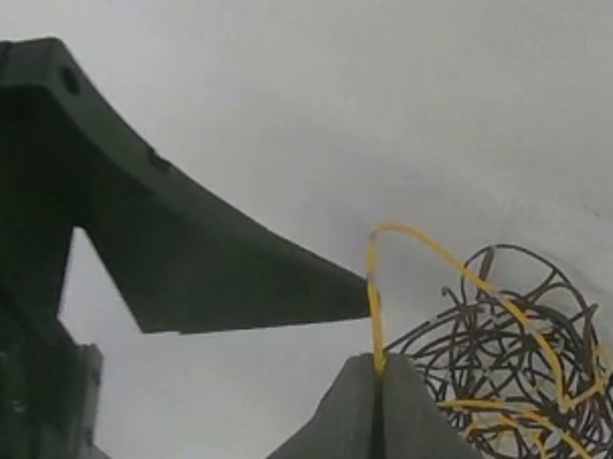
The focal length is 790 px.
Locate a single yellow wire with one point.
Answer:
(377,324)

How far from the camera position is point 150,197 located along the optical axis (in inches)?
8.47

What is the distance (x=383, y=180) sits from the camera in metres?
0.372

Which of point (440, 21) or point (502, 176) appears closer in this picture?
point (502, 176)

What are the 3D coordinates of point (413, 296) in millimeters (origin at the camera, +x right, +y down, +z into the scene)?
(49, 30, 354)

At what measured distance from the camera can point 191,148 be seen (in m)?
0.439

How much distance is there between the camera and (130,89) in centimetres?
47.1

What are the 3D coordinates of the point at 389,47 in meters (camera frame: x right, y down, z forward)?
(0.040, -0.087, 0.383)

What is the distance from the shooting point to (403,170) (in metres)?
0.368

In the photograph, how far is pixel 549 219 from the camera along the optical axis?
12.86 inches

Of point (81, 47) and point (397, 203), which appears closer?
point (397, 203)

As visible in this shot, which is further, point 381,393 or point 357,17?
point 357,17

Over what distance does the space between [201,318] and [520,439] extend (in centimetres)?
13.8

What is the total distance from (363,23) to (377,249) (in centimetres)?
11.3

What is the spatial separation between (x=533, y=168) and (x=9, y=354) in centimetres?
22.7

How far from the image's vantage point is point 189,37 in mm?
453

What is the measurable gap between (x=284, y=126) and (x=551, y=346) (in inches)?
6.95

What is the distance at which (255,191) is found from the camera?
16.20 inches
